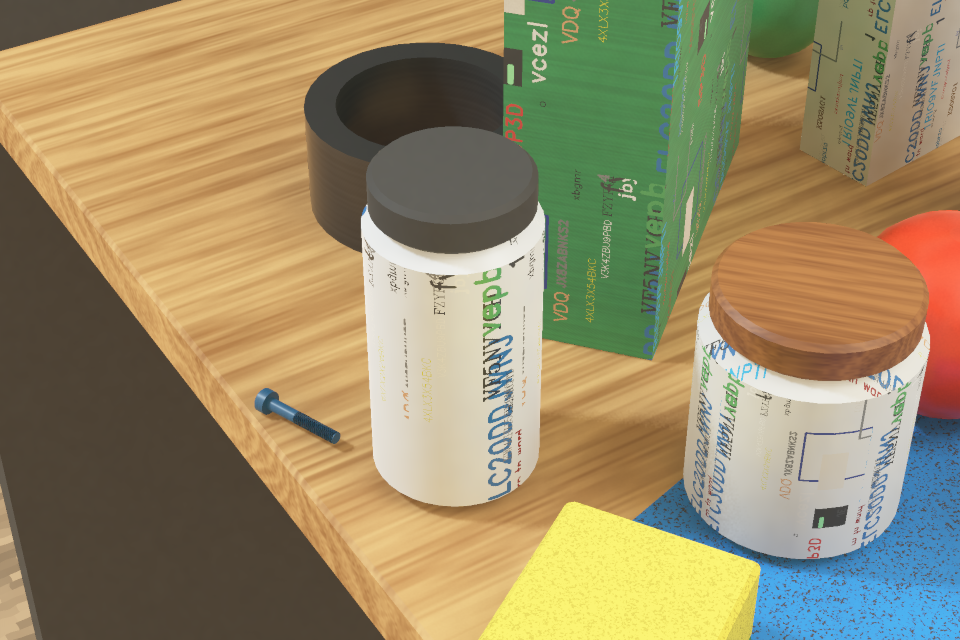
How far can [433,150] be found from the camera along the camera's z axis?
1.918 ft

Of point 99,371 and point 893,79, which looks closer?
point 893,79

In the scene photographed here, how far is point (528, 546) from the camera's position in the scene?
62.0cm

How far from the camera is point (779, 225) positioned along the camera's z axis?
23.83 inches

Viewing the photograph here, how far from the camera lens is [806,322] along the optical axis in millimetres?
563

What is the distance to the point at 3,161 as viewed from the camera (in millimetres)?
1014

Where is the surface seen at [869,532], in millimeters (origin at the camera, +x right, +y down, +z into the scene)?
(133, 73, 608)

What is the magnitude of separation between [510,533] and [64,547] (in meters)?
0.649

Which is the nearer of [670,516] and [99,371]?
[670,516]

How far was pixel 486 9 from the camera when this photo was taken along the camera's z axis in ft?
3.038

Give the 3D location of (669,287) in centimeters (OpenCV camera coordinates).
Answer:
(7.5, -1.3, 70.5)

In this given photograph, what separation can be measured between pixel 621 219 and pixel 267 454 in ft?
0.524

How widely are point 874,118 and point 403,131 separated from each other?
211mm

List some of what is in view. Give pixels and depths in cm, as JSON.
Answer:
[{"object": "jar", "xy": [454, 314], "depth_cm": 57.4}]

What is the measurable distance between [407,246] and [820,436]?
0.480ft

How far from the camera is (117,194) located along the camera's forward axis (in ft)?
2.599

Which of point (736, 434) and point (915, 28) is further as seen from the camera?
point (915, 28)

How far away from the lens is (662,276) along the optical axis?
26.88 inches
